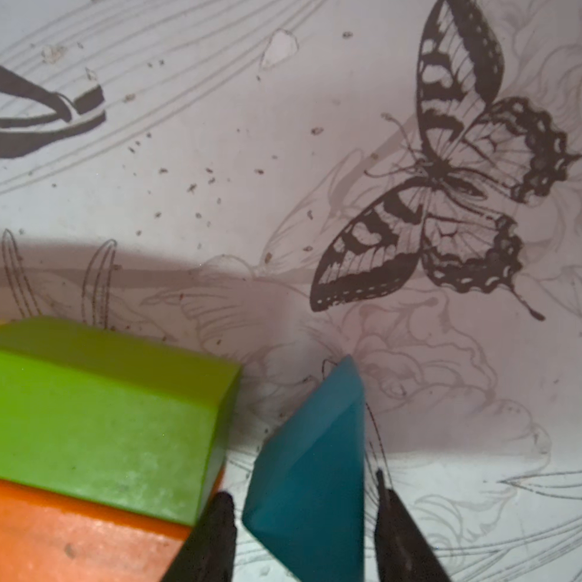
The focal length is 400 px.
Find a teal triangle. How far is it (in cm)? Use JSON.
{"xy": [310, 495], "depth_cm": 8.9}
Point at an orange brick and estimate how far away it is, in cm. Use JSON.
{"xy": [53, 549], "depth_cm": 9.3}
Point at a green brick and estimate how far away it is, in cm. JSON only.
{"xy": [91, 415], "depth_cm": 9.0}
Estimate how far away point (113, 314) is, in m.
0.118
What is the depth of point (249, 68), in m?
0.110
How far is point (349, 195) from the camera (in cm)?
11.3
